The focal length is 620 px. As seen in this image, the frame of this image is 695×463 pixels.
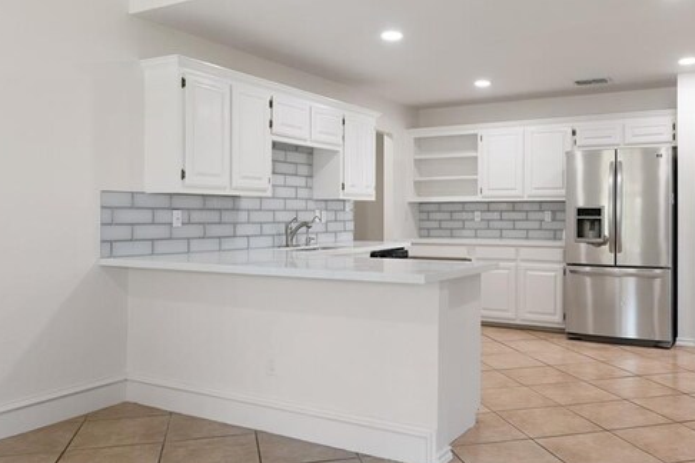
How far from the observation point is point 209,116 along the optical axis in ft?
12.7

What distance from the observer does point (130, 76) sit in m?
3.79

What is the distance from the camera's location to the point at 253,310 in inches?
127

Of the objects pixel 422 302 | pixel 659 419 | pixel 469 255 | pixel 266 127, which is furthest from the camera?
pixel 469 255

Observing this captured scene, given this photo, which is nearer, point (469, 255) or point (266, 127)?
point (266, 127)

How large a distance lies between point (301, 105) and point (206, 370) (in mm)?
2092

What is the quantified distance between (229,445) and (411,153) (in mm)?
4433

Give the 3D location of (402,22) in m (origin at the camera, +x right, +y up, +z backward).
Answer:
(0.35, 1.32, -3.87)

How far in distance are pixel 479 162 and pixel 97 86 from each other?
12.7 feet

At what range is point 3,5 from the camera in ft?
10.3

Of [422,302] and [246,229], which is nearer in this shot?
[422,302]

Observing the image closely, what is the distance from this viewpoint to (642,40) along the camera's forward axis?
4154 mm

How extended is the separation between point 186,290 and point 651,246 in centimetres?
378

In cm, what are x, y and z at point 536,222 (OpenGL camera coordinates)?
(200, 10, -642)

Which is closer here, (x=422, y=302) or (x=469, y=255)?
(x=422, y=302)

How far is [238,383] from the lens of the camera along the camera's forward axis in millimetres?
3283

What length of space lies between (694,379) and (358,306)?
2.63 metres

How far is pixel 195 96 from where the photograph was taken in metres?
3.78

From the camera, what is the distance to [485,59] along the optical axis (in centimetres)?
476

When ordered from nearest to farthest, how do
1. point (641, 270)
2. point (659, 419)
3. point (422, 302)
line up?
point (422, 302) → point (659, 419) → point (641, 270)

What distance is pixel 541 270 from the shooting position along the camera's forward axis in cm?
583

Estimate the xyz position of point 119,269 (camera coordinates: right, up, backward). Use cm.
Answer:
(-134, -22, -378)

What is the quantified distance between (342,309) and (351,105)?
111 inches
